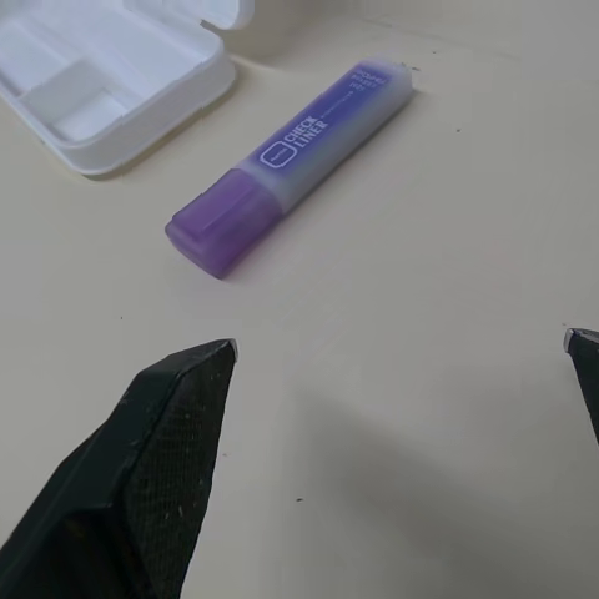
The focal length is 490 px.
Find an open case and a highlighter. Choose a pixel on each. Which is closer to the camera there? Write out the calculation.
Open case: at (106, 75), depth: about 23.2 cm
Highlighter: at (290, 162), depth: about 17.5 cm
Compare the depths: 17.5 < 23.2
Answer: highlighter
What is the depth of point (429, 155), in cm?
18.3
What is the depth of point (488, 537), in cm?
9.7
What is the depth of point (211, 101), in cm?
21.7
